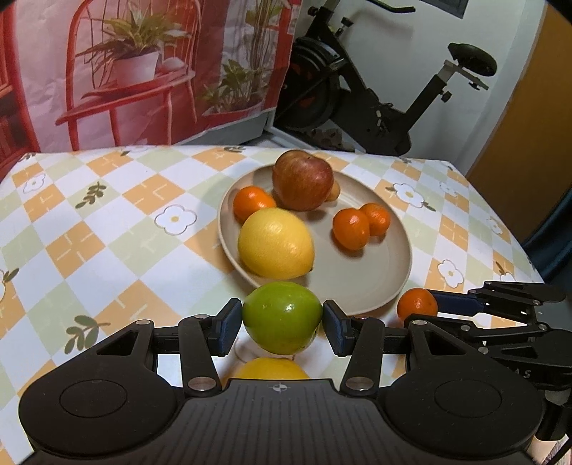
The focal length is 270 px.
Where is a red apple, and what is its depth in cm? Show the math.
Position in the image: (302, 178)
Edges: (272, 169), (328, 194)
Span in pixels = √((328 − 272)² + (194 − 169)²) = 61 px
Actual span ≈ 6.2 cm
Distance = focal length × actual span / span in pixels = 270 × 6.2 / 61 = 27.4 cm
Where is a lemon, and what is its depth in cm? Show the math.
Position in the image: (275, 241)
Edges: (237, 243), (313, 243)
Span in pixels = 313 − 237 = 76 px
Actual span ≈ 5.9 cm
Distance = focal length × actual span / span in pixels = 270 × 5.9 / 76 = 21.0 cm
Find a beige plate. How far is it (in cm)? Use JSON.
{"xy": [364, 280], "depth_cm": 24.5}
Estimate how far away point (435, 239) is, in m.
0.311
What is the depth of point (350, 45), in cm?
110.0
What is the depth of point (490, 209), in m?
0.412
